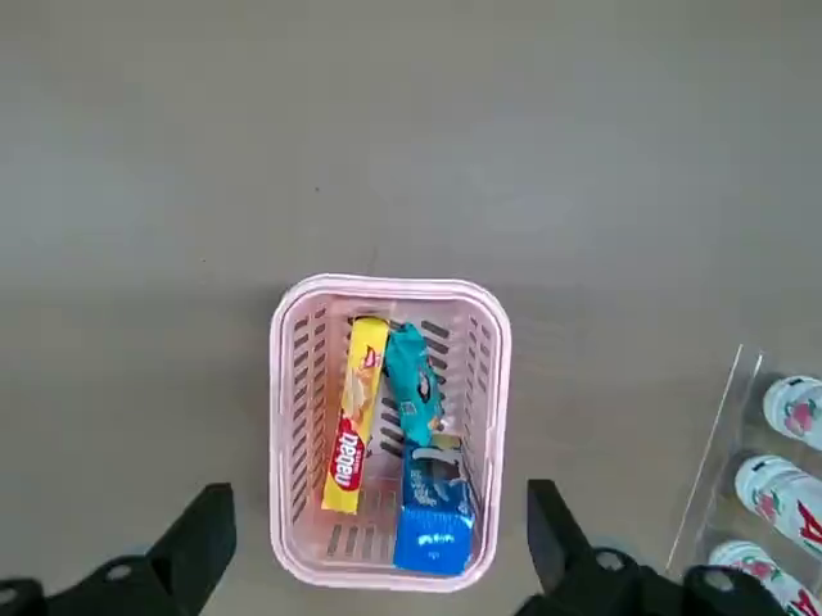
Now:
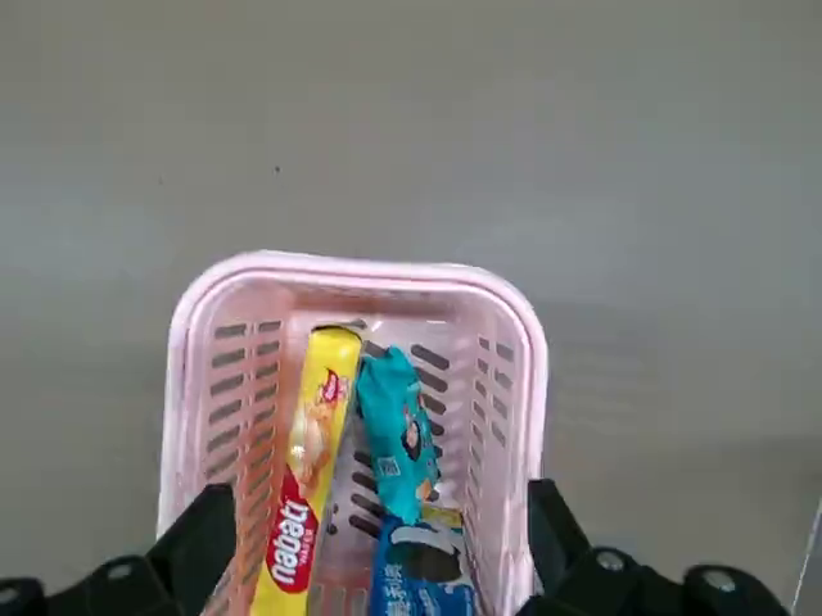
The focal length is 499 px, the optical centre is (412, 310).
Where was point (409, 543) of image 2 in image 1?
[424, 458]
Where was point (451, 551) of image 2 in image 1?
[453, 462]
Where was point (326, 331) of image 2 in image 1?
[364, 320]
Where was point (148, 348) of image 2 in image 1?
[227, 328]
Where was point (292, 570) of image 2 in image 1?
[348, 476]
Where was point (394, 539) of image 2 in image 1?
[414, 456]
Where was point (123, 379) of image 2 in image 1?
[211, 351]
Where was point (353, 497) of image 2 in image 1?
[382, 429]
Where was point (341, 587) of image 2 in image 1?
[377, 490]
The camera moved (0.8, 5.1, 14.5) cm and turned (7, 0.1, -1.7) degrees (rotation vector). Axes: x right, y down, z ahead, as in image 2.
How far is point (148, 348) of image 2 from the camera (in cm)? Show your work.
Same point in image 1: (227, 328)
Lens distortion: small
Corrected for the turn = (227, 328) rotated by (-7, -0.1, 1.7) degrees = (223, 384)
Disparity in x = 223 − 148 = 75 px
Pixels from centre = 223 − 412 = -189 px
Depth = (focal length × move right − pixels from centre × move ahead) ÷ disparity = (499 × 0.8 − (-189) × 14.5) ÷ 75 = (399.2 − (-2740.5)) ÷ 75 = 3139.7 ÷ 75 = 41.9 cm
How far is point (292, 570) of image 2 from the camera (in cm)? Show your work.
Same point in image 1: (348, 476)
Lens distortion: small
Corrected for the turn = (348, 476) rotated by (-7, -0.1, 1.7) degrees = (338, 545)
Disparity in x = 338 − 292 = 46 px
Pixels from centre = 338 − 412 = -74 px
Depth = (focal length × move right − pixels from centre × move ahead) ÷ disparity = (499 × 0.8 − (-74) × 14.5) ÷ 46 = (399.2 − (-1073)) ÷ 46 = 1472.2 ÷ 46 = 32.0 cm
